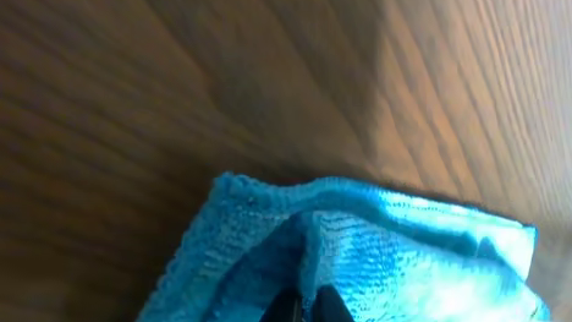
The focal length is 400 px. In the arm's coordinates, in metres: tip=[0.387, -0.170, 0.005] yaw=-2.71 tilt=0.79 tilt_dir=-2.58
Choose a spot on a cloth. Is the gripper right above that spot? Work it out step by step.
Cloth: at (424, 260)
Where the gripper would land: (259, 276)
Error right in the picture ≈ 0.062 m
Error up in the picture ≈ -0.016 m, after correcting for the viewing angle (in raw pixels, the point is above the landing spot)
Picture right, in the arm's axes = (cos(yaw), sin(yaw)) = (cos(-2.71), sin(-2.71)) = (-0.908, -0.418)
Picture up, in the arm's axes = (-sin(yaw), cos(yaw)) = (0.418, -0.908)
Move = error right × picture right + error up × picture up = 0.062 × (-0.908, -0.418) + (-0.016) × (0.418, -0.908) = (-0.063, -0.011) m
Target = tip + move = (0.387, -0.170) + (-0.063, -0.011) = (0.324, -0.181) m
Distance to move = √((-0.063)² + (-0.011)²) = 0.064 m
Lined up (within 0.02 m)? 0.064 ≥ 0.02, so no
